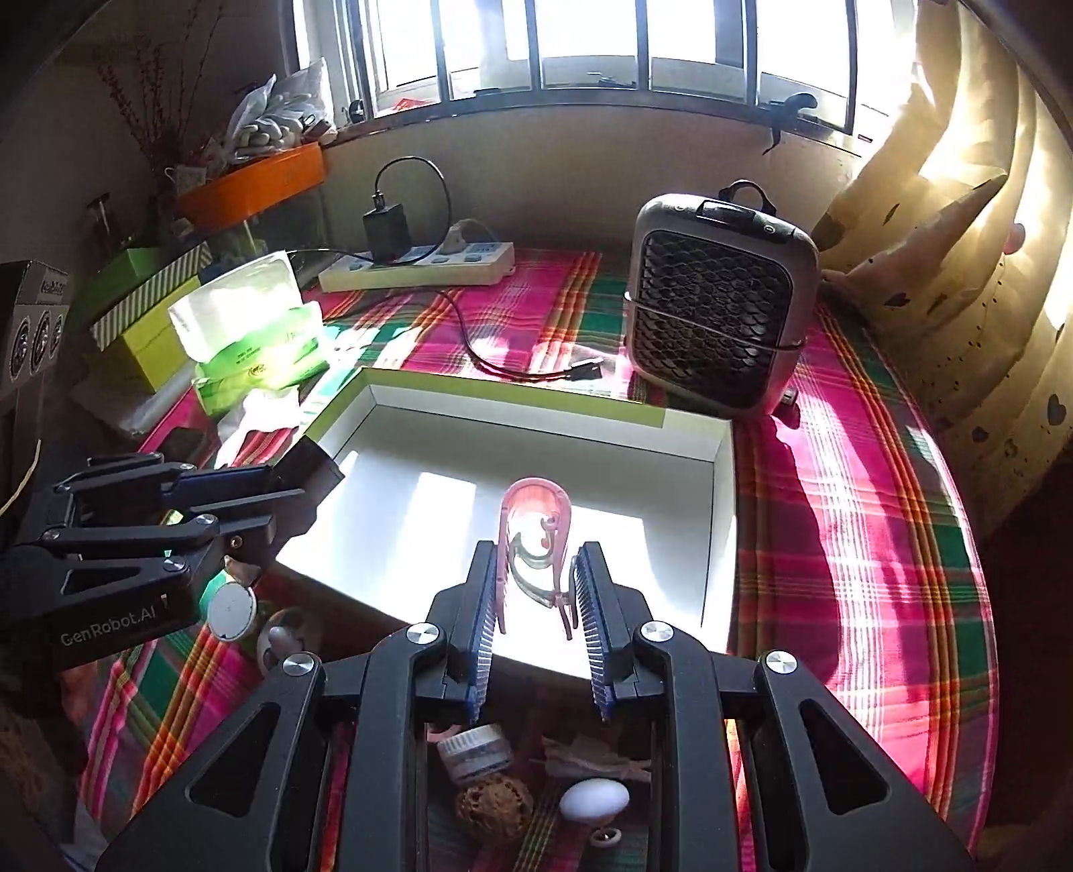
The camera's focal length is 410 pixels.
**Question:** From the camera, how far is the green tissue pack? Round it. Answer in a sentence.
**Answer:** The green tissue pack lies at roughly 0.30 m from the camera.

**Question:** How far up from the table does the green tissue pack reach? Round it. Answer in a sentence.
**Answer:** The green tissue pack rises 0.04 m from the table.

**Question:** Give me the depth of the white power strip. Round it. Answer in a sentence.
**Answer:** The scene depth at the white power strip is 0.40 m.

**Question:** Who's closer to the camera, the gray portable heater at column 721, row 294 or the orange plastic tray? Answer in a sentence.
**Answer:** Of the gray portable heater at column 721, row 294 and the orange plastic tray, the one in front from the camera's view is the gray portable heater.

